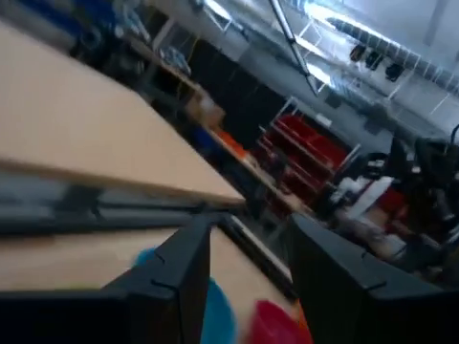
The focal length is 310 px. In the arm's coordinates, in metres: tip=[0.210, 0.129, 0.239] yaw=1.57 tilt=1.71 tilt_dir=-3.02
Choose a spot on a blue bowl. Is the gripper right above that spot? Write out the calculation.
Blue bowl: at (219, 329)
Where the gripper would land: below the image
Error right in the image ~ 0.124 m
Error up in the image ~ 0.242 m
Image right, in the arm's axes = (cos(yaw), sin(yaw)) = (cos(1.57), sin(1.57)) = (0.001, 1.000)
Image up, in the arm's axes = (-sin(yaw), cos(yaw)) = (-1.000, 0.001)
Move = error right * image right + error up * image up = 0.124 * (0.001, 1.000) + 0.242 * (-1.000, 0.001) = (-0.242, 0.124) m
Target = tip + move = (0.210, 0.129) + (-0.242, 0.124) = (-0.032, 0.253) m
Distance to move = sqrt((-0.242)**2 + 0.124**2) = 0.272 m
Lined up (within 0.02 m)? 0.272 >= 0.02, so no
